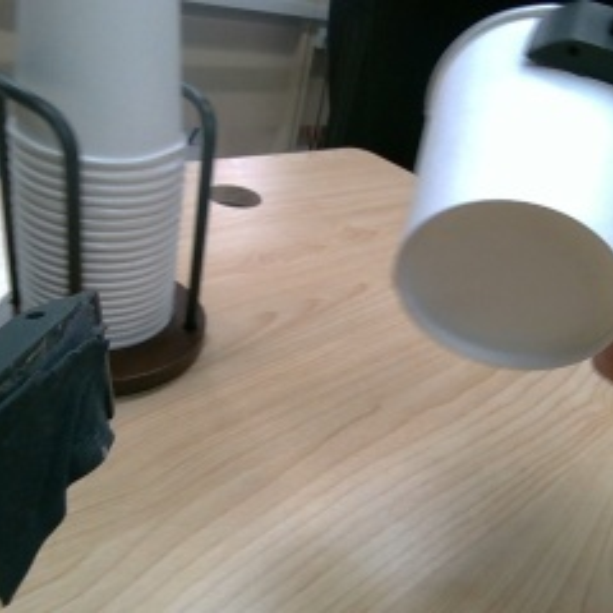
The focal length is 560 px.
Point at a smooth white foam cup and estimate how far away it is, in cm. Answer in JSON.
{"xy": [547, 151], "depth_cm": 12.6}
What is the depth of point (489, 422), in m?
0.303
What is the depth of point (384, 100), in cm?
149.0
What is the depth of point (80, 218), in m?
0.218
